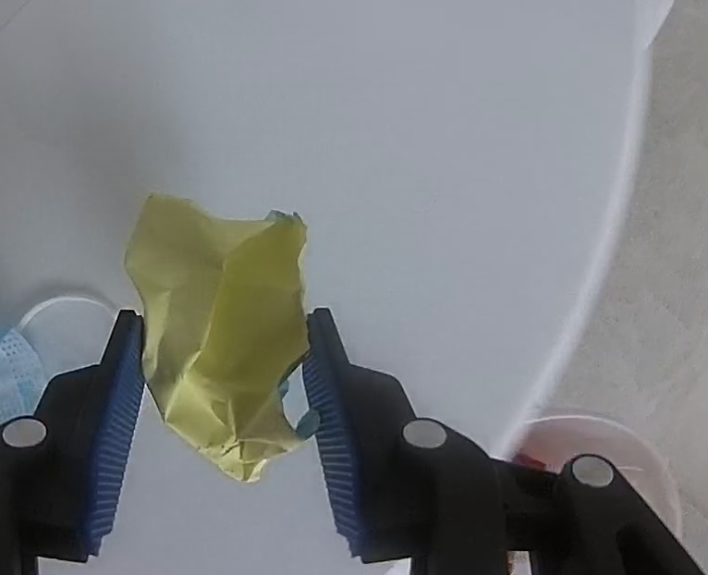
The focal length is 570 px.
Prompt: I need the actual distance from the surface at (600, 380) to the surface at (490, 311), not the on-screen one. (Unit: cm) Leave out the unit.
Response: 85.1

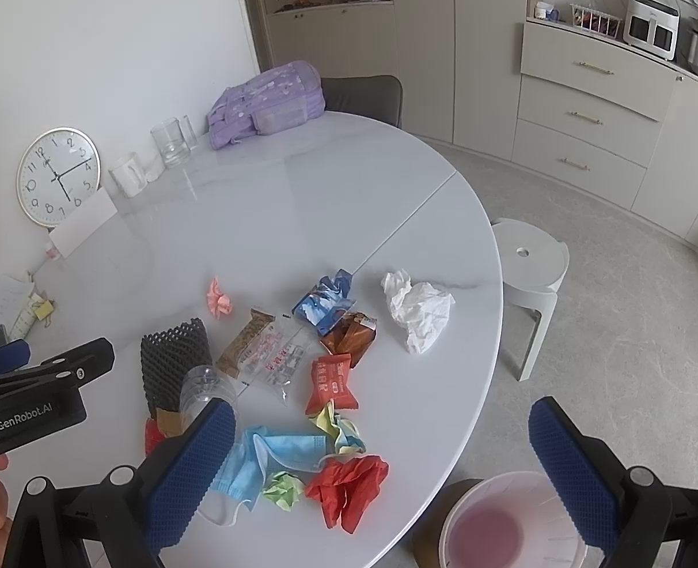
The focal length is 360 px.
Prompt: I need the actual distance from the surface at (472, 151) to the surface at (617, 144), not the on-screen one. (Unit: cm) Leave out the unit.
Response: 92.8

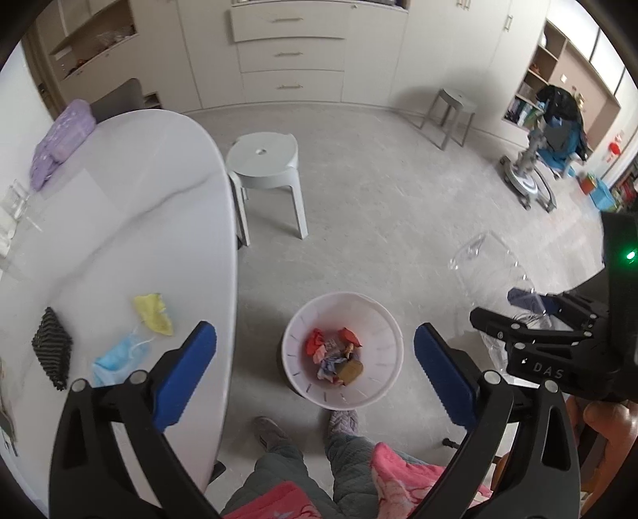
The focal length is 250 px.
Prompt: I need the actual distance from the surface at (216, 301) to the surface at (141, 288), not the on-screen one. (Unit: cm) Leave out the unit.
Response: 12.4

